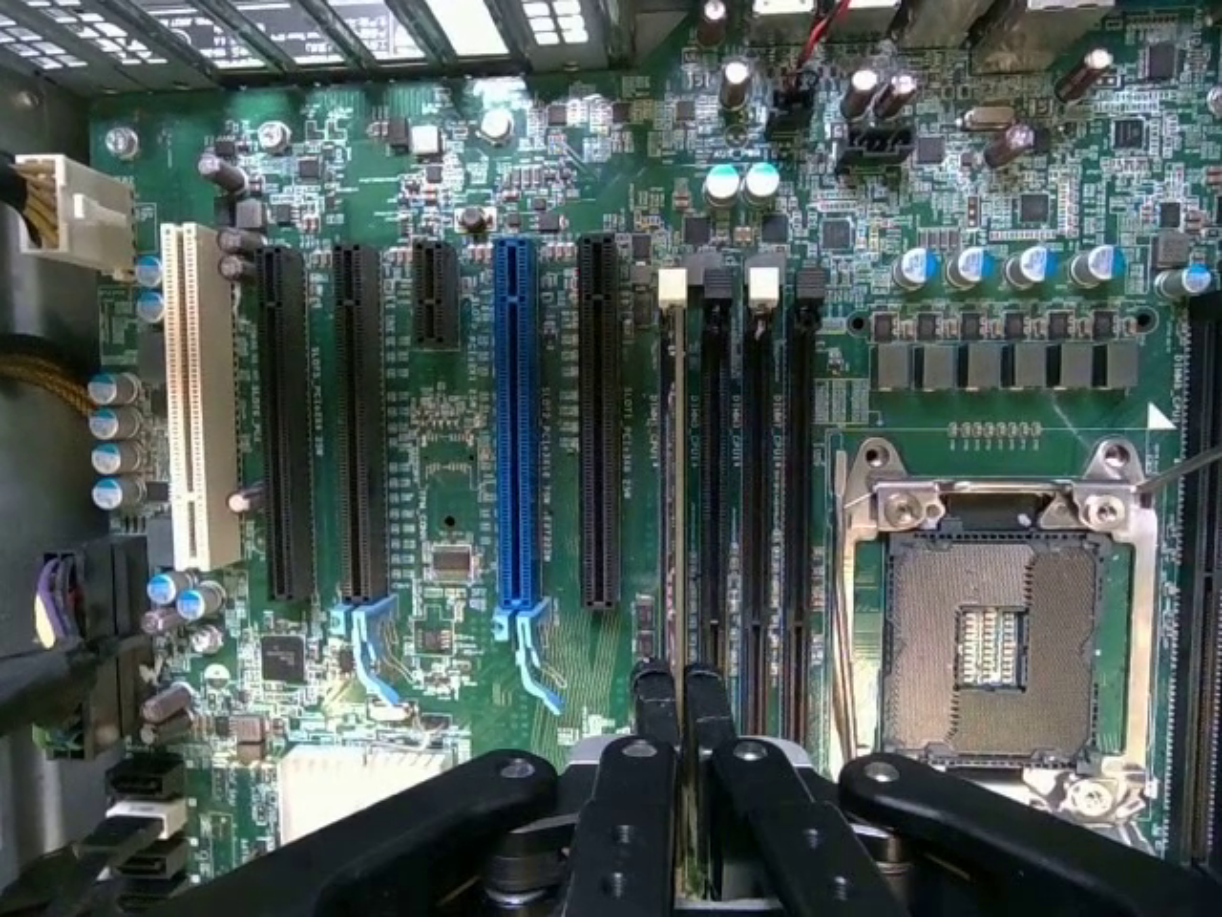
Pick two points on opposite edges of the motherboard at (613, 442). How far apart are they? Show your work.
Physical size ≈ 27.1 cm
Edges: (97, 457), (1190, 427)
Size in the image = √((1190 − 97)² + (457 − 427)²) = 1093 px
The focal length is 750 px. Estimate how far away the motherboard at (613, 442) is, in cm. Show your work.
Distance from the camera = focal length × physical size / size in the image = 750 × 27.1 / 1093 = 18.6 cm
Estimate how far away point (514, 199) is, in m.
0.187
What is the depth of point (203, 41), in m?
0.172
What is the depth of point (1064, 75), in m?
0.174
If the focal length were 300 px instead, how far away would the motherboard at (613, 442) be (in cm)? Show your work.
Distance from the camera = focal length × physical size / size in the image = 300 × 27.1 / 1093 = 7.4 cm
